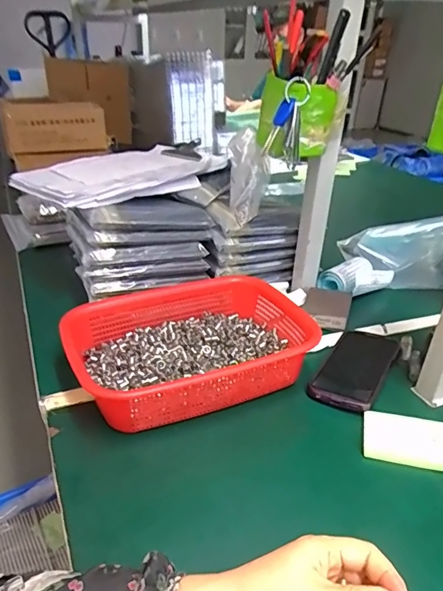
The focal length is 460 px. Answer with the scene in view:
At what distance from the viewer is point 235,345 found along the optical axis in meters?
0.601

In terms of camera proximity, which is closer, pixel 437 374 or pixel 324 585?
pixel 324 585

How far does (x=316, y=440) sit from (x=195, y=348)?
0.646ft

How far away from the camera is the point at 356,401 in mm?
524

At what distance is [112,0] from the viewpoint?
1.829 metres

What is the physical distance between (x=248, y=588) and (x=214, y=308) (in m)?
0.446

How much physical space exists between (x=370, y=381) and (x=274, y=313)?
18.4 centimetres

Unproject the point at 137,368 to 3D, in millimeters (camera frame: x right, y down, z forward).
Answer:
(-100, 89, 534)

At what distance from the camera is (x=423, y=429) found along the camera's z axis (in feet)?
1.614

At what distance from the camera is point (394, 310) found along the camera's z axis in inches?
32.60

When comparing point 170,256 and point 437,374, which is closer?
point 437,374

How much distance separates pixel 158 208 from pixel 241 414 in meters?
0.356

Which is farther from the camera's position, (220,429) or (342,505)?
(220,429)

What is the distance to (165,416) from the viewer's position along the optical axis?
0.483 metres

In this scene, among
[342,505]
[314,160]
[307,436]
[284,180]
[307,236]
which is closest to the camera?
[342,505]

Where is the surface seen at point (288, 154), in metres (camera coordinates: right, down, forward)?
(0.085, -0.173, 0.626)

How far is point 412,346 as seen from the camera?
0.639 m

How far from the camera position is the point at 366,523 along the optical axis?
1.284 feet

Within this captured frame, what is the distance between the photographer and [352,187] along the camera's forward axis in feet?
5.632

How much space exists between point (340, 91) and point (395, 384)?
1.248 ft

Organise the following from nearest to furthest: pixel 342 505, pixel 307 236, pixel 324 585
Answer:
pixel 324 585 → pixel 342 505 → pixel 307 236

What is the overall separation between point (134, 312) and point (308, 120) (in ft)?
1.093

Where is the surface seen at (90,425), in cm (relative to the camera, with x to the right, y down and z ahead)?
(-14.9, 14.7, 49.6)
